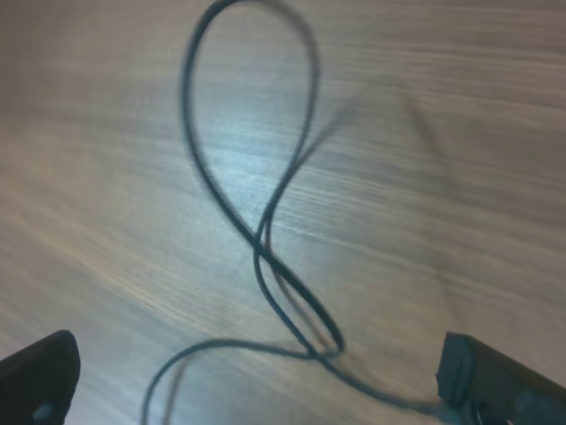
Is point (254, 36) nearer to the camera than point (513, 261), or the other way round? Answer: point (513, 261)
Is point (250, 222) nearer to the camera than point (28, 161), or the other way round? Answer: point (250, 222)
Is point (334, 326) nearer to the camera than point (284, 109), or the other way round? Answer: point (334, 326)
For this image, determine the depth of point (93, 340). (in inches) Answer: 12.8
